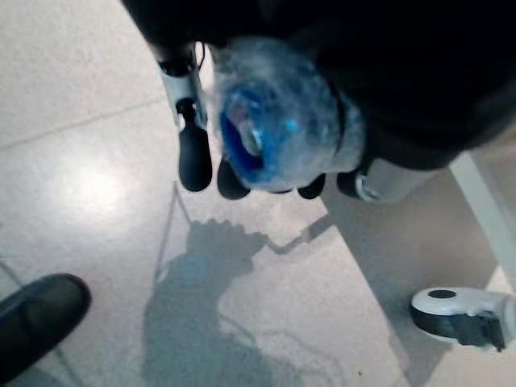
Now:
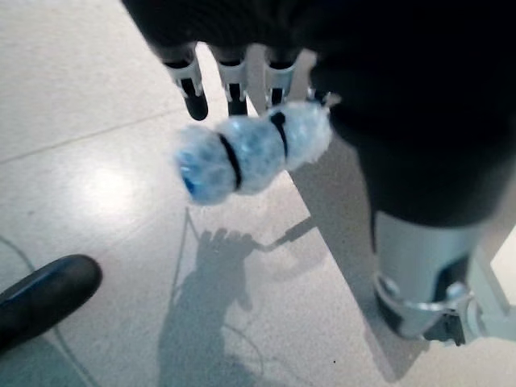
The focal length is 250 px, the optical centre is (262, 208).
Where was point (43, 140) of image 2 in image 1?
[12, 133]
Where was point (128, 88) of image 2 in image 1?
[115, 69]
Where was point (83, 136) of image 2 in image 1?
[62, 128]
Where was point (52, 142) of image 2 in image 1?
[24, 135]
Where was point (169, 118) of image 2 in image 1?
[166, 104]
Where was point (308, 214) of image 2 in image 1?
[325, 212]
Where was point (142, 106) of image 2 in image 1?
[132, 91]
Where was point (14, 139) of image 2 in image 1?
out of view
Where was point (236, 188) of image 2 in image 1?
moved
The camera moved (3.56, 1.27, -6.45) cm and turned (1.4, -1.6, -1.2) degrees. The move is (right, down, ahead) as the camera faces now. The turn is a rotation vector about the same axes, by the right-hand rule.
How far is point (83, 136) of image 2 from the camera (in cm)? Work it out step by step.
In image 1: (62, 128)
Lens distortion: small
Corrected for the turn = (62, 128) rotated by (-1.4, 1.6, 1.2) degrees = (76, 132)
Parallax in x = 76 - 83 = -7 px, too small to triangulate
Estimated depth ≈ 41.7 cm
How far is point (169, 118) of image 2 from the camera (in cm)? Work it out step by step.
In image 1: (166, 104)
Lens distortion: small
Corrected for the turn = (166, 104) rotated by (-1.4, 1.6, 1.2) degrees = (177, 110)
Parallax in x = 177 - 169 = 8 px, too small to triangulate
Estimated depth ≈ 47.2 cm
